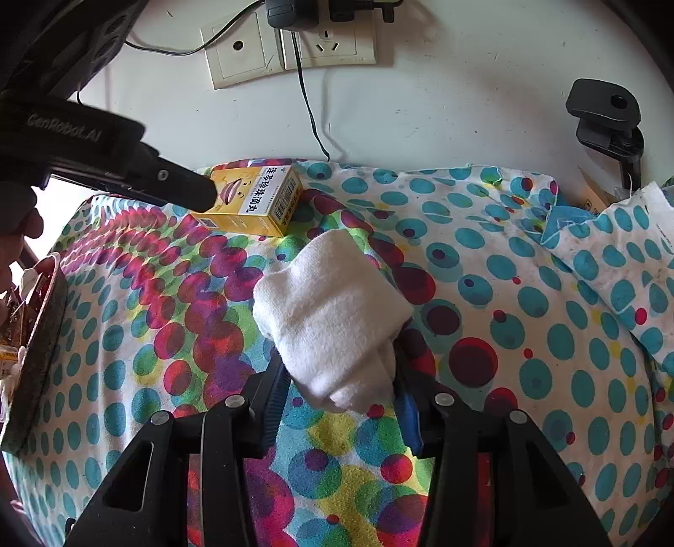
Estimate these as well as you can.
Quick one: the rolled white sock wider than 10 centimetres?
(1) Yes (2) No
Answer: 2
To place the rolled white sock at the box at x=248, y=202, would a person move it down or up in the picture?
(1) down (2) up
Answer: 2
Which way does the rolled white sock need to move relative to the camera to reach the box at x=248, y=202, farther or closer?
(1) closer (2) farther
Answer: 2
